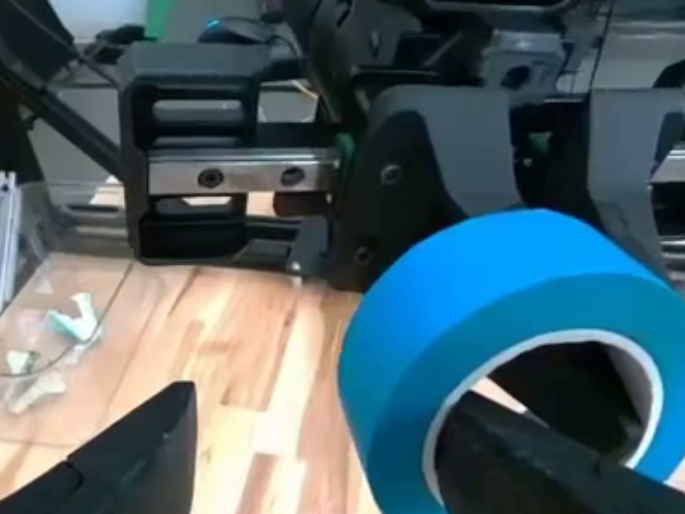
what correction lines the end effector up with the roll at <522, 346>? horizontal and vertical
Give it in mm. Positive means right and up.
30, 16

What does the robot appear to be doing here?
Picking up or moving an object

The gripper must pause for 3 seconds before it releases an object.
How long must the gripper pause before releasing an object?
It must pause for 3 seconds.

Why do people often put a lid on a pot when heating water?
A lid traps heat, so the water boils sooner.

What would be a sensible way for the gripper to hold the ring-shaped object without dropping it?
Grip its wall firmly, one finger inside

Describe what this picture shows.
A roll of blue tape is at a robot gripper's fingers above a wooden surface, with black mechanical equipment behind and a clear container at the left.

